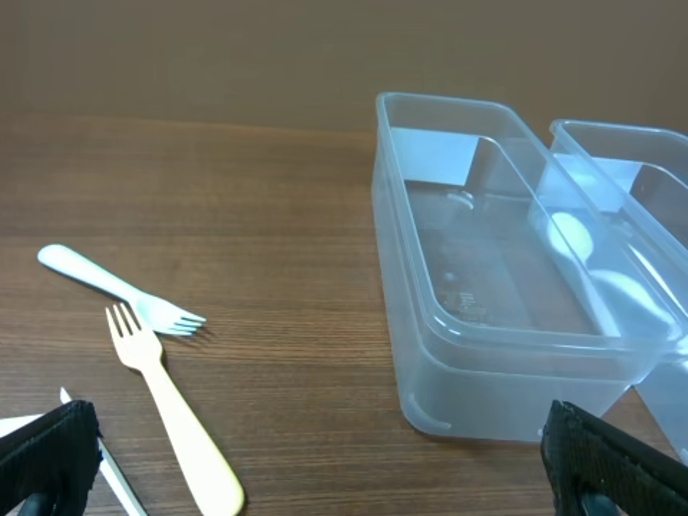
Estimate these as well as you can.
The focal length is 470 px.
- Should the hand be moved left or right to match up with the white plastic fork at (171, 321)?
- left
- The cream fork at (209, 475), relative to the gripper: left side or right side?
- left
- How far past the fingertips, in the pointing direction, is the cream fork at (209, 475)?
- around 9.5 cm
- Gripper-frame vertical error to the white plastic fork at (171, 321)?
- 10.7 cm down
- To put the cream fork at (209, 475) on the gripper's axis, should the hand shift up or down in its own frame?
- down
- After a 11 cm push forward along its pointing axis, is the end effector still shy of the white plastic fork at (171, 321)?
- yes
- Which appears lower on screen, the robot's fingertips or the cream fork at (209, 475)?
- the cream fork at (209, 475)
